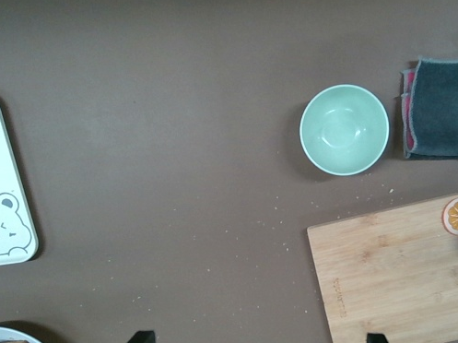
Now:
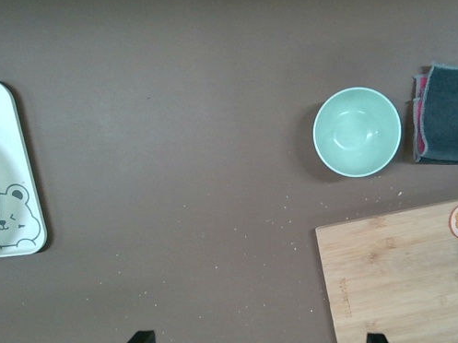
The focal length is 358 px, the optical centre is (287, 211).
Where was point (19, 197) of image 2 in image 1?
[9, 206]
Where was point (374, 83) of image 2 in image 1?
[361, 80]
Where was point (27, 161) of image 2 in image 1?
[15, 169]
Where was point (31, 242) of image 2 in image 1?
[23, 250]
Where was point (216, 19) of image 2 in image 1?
[199, 21]
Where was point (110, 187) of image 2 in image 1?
[99, 193]
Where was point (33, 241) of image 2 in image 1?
[25, 249]
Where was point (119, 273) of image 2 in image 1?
[111, 279]
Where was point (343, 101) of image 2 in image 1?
[329, 99]
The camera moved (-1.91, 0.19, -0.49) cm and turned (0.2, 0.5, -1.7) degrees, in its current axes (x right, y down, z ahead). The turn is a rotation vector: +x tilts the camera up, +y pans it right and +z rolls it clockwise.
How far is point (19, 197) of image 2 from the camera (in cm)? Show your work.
Match in image 1: (9, 206)
Lens distortion: small
With the camera's turn undone = (9, 206) rotated by (-0.2, -0.5, 1.7) degrees = (4, 199)
Parallax in x = 4 - 19 = -15 px
Pixels from centre = 4 - 287 = -283 px
Depth = (focal length * move right - pixels from centre * move ahead) / parallax = (358 * (-1.91) - (-283) * (-0.49)) / (-15) = (-683.78 - 138.67) / (-15) = -822.45 / (-15) = 54.8 cm
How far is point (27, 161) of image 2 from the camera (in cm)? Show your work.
Match in image 1: (15, 169)
Lens distortion: small
With the camera's turn undone = (15, 169) rotated by (-0.2, -0.5, 1.7) degrees = (12, 162)
Parallax in x = 12 - 27 = -15 px
Pixels from centre = 12 - 287 = -275 px
Depth = (focal length * move right - pixels from centre * move ahead) / parallax = (358 * (-1.91) - (-275) * (-0.49)) / (-15) = (-683.78 - 134.75) / (-15) = -818.53 / (-15) = 54.6 cm
